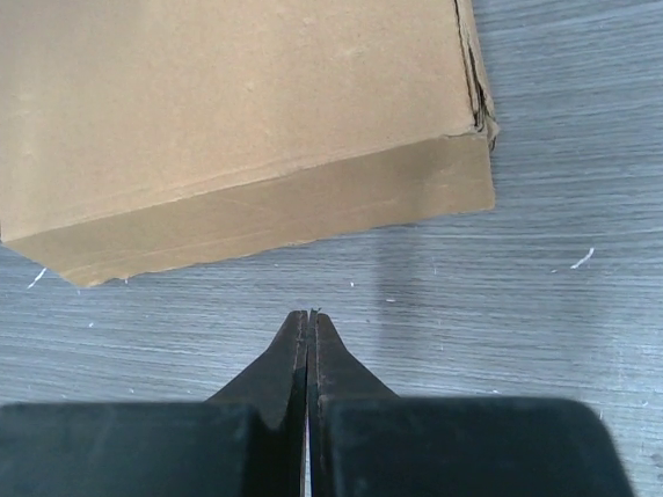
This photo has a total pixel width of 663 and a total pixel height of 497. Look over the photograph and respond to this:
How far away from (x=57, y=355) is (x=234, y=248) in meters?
0.166

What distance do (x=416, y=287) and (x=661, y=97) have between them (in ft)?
0.428

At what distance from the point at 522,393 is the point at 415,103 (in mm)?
138

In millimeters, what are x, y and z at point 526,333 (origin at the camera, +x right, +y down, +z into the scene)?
(89, 39, 209)

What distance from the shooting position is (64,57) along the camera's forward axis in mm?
227

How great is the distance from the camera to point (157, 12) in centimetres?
21.0

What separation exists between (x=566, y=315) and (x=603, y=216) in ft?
0.152

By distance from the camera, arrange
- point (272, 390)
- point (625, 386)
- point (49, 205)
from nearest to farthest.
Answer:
point (272, 390), point (625, 386), point (49, 205)

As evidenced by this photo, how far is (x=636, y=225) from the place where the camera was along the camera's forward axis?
0.198 meters

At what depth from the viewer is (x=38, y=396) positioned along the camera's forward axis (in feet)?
1.016

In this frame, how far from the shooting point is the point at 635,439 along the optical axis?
0.193 metres

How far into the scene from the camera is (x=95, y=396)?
292 mm

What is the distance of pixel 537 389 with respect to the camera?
207mm

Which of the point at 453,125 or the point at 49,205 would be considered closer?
the point at 453,125

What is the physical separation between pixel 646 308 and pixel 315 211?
0.148m

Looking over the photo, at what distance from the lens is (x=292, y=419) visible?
6.5 centimetres

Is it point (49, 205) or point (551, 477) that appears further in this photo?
point (49, 205)

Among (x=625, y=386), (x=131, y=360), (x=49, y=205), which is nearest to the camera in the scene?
(x=625, y=386)

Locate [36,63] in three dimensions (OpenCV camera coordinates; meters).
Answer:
(-0.155, -0.097, 0.234)

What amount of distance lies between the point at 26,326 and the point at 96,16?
0.222 meters

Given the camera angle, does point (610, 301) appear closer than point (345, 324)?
Yes

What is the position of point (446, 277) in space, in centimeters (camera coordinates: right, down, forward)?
(5.6, 1.4, 22.2)

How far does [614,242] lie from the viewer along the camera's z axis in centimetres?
20.0
